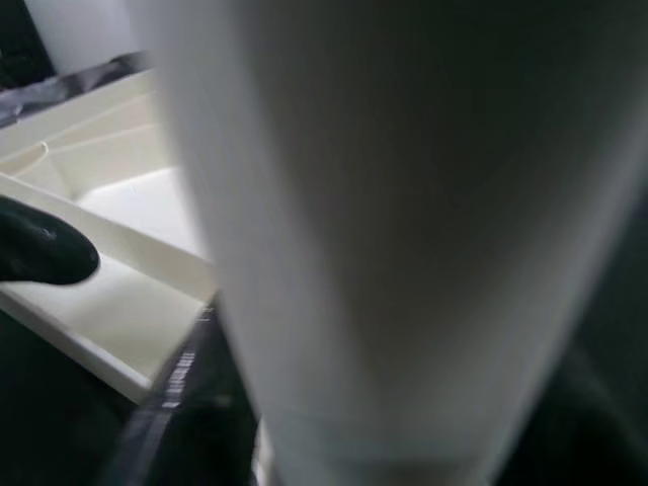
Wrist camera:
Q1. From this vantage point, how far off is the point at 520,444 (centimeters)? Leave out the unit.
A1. 6.1

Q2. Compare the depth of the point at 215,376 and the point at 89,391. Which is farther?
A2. point at 89,391

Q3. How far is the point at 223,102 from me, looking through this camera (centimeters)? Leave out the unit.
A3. 6.6

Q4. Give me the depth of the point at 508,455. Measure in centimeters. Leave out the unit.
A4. 6.1

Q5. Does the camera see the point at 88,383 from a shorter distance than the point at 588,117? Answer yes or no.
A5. No

